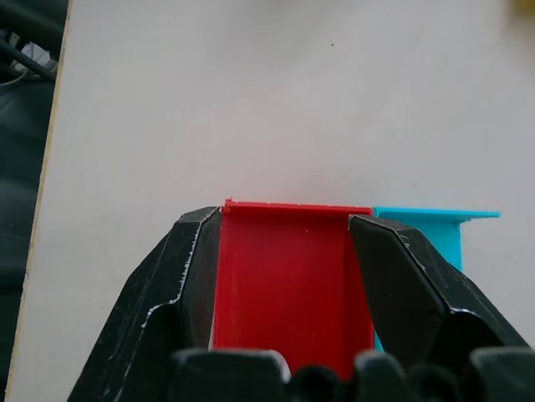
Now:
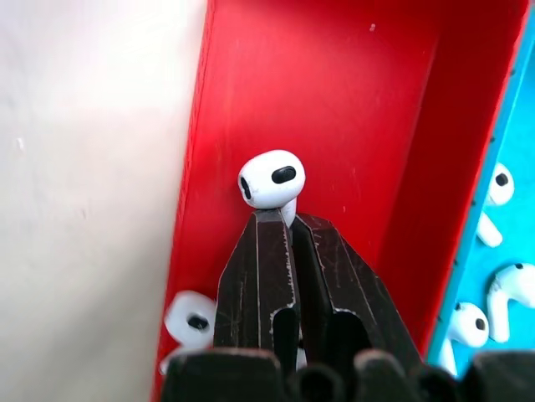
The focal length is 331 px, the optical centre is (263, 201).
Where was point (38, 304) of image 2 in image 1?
out of view
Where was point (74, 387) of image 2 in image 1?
out of view
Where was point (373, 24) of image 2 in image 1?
[306, 231]
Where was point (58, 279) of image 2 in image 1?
out of view
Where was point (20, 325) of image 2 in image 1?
out of view
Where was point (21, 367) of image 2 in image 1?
out of view
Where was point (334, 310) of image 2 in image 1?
on the gripper
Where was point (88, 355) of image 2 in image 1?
out of view
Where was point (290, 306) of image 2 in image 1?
on the gripper
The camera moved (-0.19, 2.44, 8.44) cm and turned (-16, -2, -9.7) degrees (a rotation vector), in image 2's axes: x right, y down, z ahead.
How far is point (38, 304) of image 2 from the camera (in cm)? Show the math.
Same point in image 1: out of view, so can't triangulate
Estimated depth ≈ 10.6 cm
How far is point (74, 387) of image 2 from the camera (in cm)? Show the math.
Same point in image 1: out of view, so can't triangulate
Estimated depth ≈ 11.1 cm
